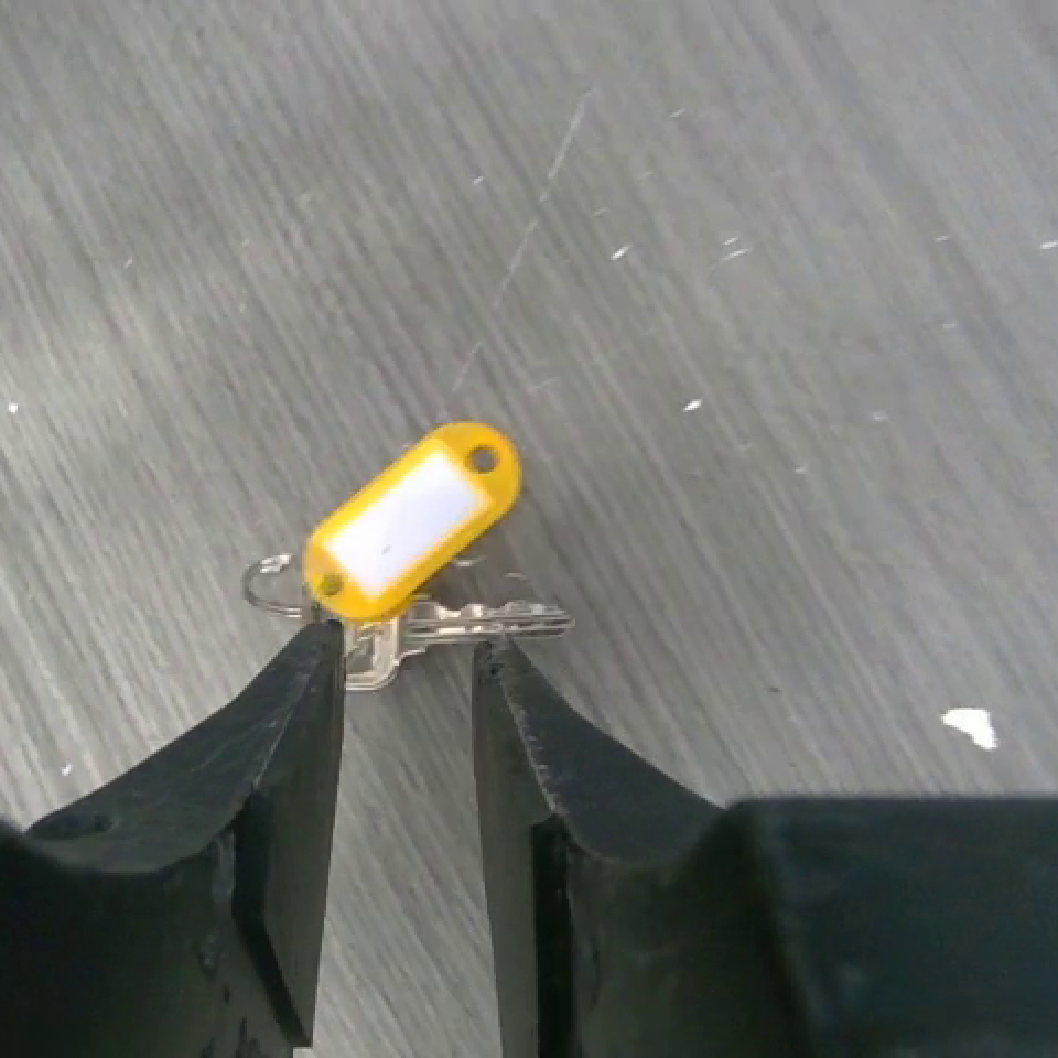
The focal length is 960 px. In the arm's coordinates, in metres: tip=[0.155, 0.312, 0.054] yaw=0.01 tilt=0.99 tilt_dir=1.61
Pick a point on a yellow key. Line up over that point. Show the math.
Yellow key: at (417, 516)
Going straight down, the gripper lands at: (418, 654)
Gap right in the image ≈ 0.000 m
Gap up in the image ≈ 0.027 m
Image right, in the arm's axes = (cos(yaw), sin(yaw)) = (cos(0.01), sin(0.01)) = (1.000, 0.010)
Image up, in the arm's axes = (-sin(yaw), cos(yaw)) = (-0.010, 1.000)
Move = gap right * image right + gap up * image up = 0.000 * (1.000, 0.010) + 0.027 * (-0.010, 1.000) = (0.000, 0.027) m
New position = tip + move = (0.155, 0.312) + (0.000, 0.027) = (0.155, 0.339) m
Distance to move = sqrt(0.000^2 + 0.027^2) = 0.027 m
Already lined up (within 0.02 m)? 0.027 >= 0.02, so no
